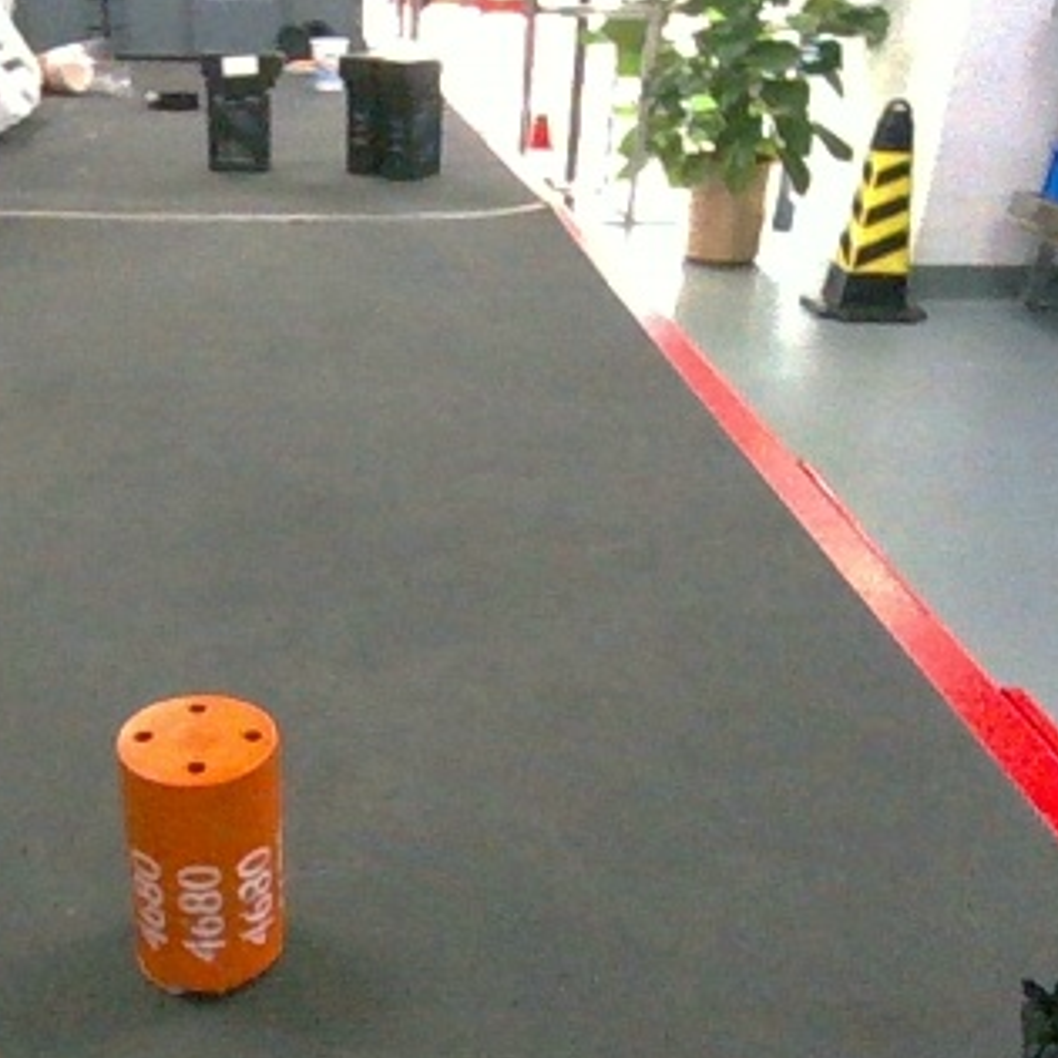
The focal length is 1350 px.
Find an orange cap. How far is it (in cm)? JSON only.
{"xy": [203, 844], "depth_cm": 36.6}
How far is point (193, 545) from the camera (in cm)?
68.6
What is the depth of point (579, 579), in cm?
65.8
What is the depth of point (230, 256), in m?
1.245
